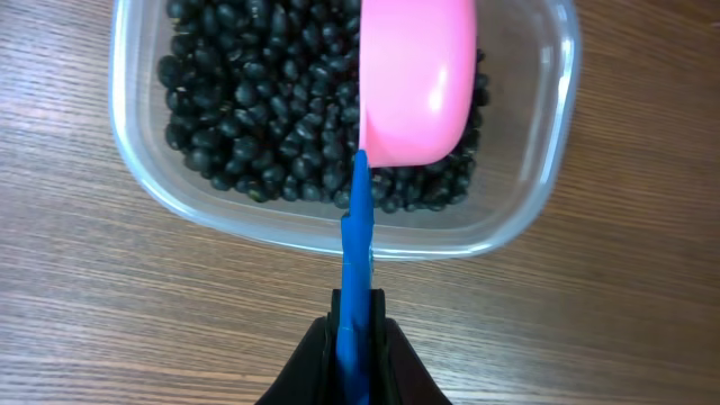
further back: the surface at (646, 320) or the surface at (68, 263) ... The surface at (646, 320).
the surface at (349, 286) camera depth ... 8.3cm.
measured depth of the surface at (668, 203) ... 23.8cm.
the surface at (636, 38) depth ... 21.8cm.
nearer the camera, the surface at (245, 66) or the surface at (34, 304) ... The surface at (245, 66).
